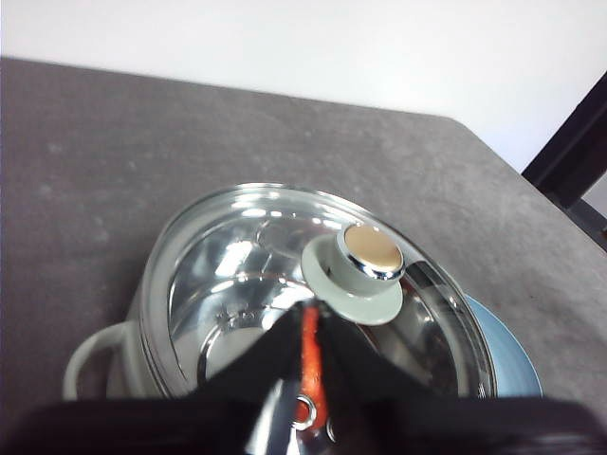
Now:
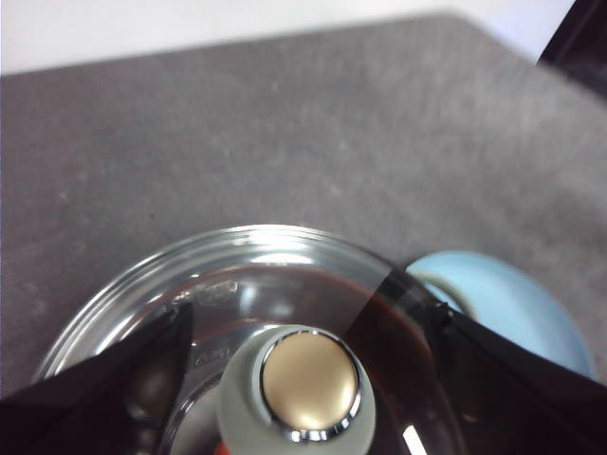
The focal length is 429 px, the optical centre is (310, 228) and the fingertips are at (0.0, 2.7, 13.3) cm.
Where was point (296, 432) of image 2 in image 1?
[365, 270]
